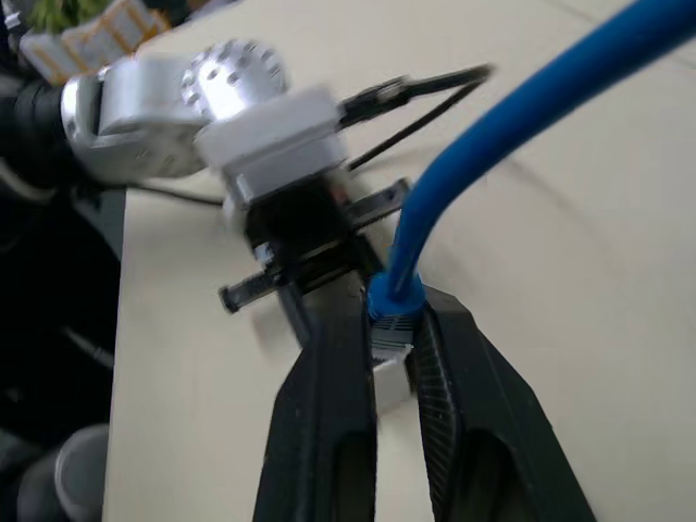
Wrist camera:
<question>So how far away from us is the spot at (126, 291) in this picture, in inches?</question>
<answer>11.1</answer>
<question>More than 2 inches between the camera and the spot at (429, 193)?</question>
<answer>Yes</answer>
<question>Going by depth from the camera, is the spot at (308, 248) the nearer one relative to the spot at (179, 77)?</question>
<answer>Yes</answer>
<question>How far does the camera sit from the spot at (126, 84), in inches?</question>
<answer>8.6</answer>
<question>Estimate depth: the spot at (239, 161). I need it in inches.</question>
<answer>5.8</answer>
